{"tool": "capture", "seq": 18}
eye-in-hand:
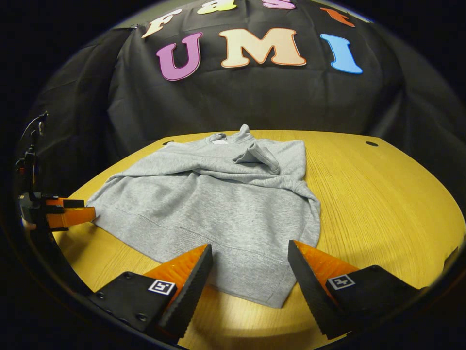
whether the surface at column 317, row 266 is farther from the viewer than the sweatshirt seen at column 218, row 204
nope

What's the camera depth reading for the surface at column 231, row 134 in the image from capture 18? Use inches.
Depth: 26.1 inches.

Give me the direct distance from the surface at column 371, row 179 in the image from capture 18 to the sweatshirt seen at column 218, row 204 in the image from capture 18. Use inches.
The distance is about 12.2 inches.

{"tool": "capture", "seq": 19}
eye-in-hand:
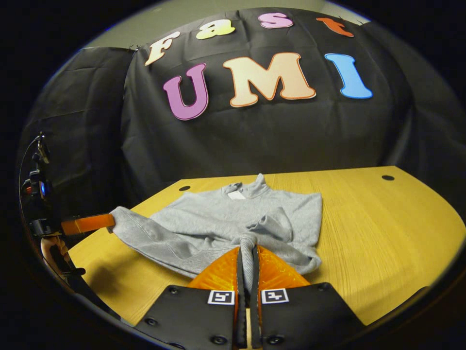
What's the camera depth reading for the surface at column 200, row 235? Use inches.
About 12.6 inches from the camera.

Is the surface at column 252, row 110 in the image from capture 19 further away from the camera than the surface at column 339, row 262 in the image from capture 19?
yep

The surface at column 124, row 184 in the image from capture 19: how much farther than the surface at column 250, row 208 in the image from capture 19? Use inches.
The surface at column 124, row 184 in the image from capture 19 is farther by 19.3 inches.

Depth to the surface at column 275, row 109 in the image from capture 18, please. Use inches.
Around 24.3 inches.

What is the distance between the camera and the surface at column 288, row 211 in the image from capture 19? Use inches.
The camera is 13.9 inches from the surface at column 288, row 211 in the image from capture 19.

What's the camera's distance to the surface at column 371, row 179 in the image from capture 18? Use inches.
Estimated at 8.9 inches.

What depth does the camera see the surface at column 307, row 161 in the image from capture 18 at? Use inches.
Its depth is about 13.0 inches.

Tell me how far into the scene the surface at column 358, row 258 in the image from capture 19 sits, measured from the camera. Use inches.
About 6.1 inches from the camera.

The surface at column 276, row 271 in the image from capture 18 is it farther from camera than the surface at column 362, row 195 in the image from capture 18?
nope

